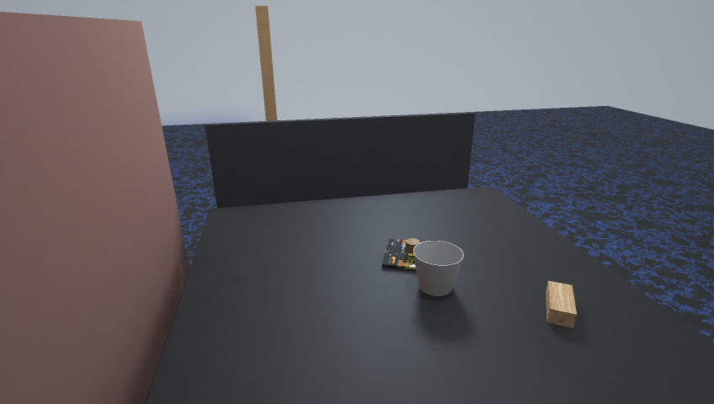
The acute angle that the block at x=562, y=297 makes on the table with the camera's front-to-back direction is 21°.
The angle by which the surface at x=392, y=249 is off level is 0°.
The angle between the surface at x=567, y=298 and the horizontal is 0°.
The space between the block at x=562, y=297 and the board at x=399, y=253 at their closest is 21 centimetres.
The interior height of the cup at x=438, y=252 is 6 centimetres.
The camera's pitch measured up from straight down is 67°.
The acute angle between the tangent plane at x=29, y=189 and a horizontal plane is 90°.
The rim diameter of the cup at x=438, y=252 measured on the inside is 8 centimetres.
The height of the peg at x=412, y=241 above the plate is 2 centimetres.
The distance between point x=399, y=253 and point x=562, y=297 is 30 centimetres.
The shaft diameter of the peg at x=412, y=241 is 3 centimetres.
